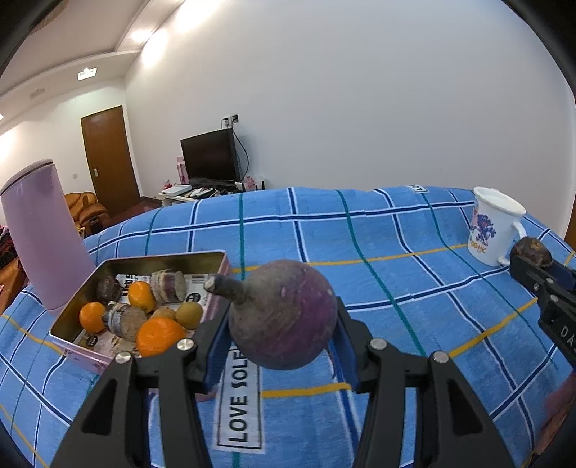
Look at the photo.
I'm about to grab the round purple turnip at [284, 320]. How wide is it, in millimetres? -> 51 millimetres.
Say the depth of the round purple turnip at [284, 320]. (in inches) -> 3.4 inches.
